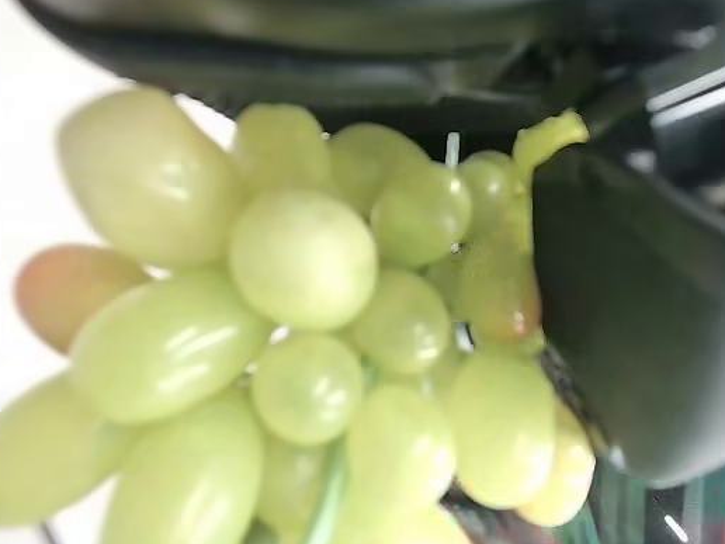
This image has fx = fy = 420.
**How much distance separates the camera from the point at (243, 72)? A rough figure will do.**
From where the picture was taken, the point at (243, 72) is about 6 cm away.

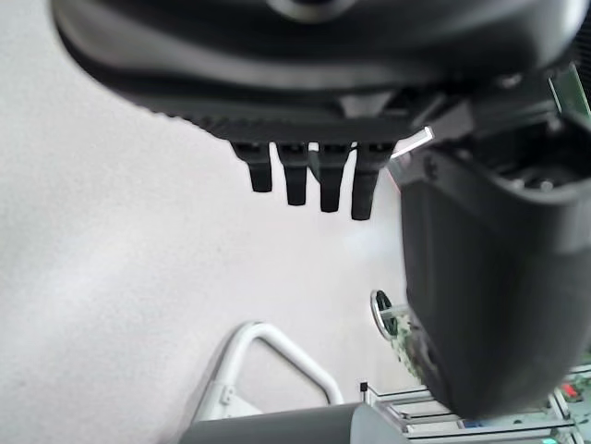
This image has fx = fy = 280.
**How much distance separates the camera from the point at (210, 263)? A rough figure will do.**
From where the picture was taken, the point at (210, 263) is about 74 cm away.

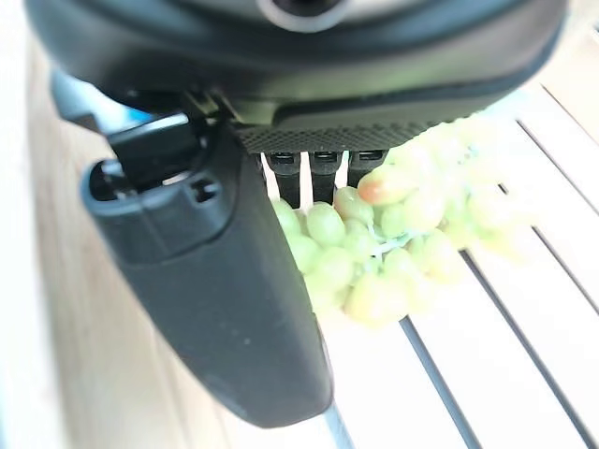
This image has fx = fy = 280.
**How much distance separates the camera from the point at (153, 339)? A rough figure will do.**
From where the picture was taken, the point at (153, 339) is about 16 cm away.

